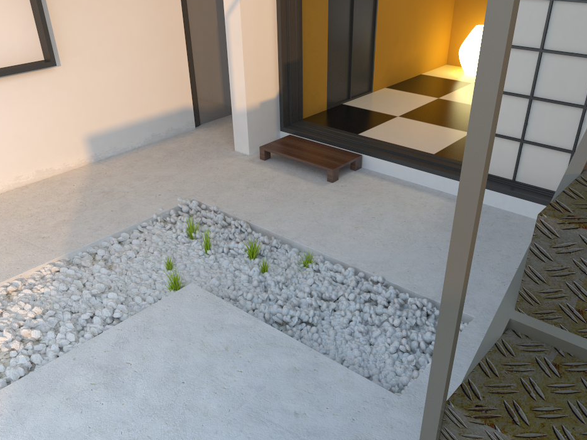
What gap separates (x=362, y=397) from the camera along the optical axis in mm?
2023

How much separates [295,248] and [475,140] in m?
2.61

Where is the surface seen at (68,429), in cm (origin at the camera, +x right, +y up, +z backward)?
(-79, -74, -192)

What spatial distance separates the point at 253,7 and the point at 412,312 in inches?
98.9

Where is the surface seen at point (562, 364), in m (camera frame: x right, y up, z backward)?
(0.43, -0.23, -0.87)

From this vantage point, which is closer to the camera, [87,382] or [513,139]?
[87,382]

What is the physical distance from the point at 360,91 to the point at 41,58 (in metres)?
2.76

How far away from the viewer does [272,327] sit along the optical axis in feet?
7.87

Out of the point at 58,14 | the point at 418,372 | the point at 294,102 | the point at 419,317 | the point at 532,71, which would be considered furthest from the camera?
the point at 294,102

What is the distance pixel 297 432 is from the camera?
6.18 feet

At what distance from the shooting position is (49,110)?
393 centimetres

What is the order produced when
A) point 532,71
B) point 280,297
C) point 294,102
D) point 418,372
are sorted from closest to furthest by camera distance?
point 418,372 → point 280,297 → point 532,71 → point 294,102

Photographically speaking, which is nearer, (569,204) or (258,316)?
(569,204)

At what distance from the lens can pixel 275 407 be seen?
199 centimetres

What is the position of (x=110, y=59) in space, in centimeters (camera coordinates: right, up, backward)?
(-133, 116, -417)

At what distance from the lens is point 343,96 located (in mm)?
5120

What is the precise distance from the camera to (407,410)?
6.43 feet

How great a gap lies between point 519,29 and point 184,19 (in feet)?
8.59

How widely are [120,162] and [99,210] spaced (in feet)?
2.65

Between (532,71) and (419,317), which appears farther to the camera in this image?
(532,71)

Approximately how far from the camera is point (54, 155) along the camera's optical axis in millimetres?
4046

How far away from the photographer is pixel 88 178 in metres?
4.03

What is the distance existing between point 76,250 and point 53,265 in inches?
6.0
